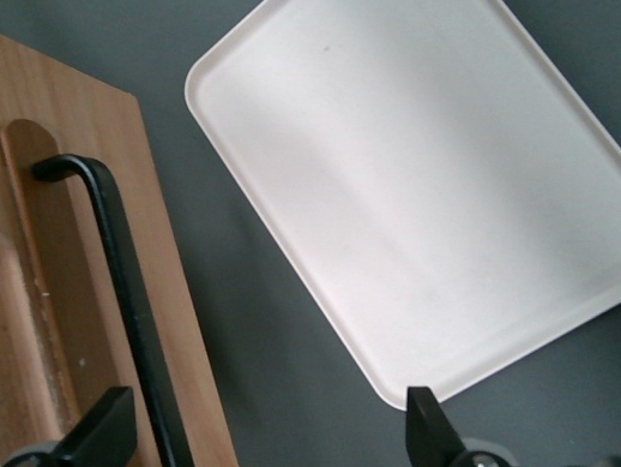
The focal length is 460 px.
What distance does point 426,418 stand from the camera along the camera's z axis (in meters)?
0.117

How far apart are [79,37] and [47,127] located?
342 millimetres

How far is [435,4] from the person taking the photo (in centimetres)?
39.6

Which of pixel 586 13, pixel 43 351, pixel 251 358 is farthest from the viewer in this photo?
pixel 251 358

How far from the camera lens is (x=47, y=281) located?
0.178 meters

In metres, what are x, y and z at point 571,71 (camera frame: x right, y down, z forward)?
(0.208, -0.130, 0.374)

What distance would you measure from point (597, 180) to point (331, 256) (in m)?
0.224

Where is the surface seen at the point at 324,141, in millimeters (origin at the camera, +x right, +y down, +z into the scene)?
(12, -84, 423)

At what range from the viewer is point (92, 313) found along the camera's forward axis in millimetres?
197

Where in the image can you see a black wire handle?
(133, 307)

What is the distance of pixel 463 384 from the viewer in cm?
40.1

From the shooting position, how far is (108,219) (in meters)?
0.179

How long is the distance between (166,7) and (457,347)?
42.7 centimetres

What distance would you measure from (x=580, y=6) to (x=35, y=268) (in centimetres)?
42.3

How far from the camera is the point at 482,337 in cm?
39.7

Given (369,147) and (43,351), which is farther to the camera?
(369,147)

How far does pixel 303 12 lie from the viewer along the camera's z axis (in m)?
0.423

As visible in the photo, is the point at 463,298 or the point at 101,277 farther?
the point at 463,298
